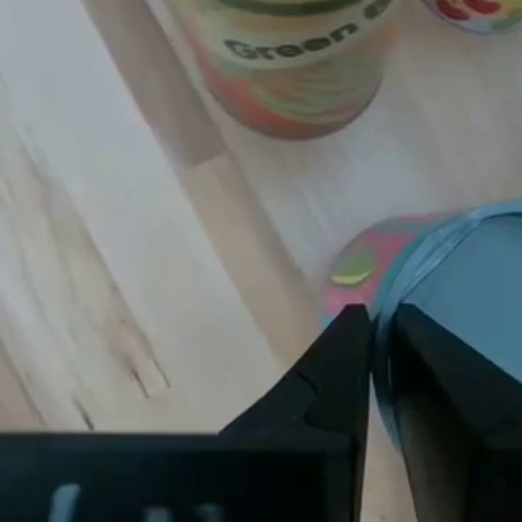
The separation between the fingertips and the small can at <281, 5> measures 6 cm.
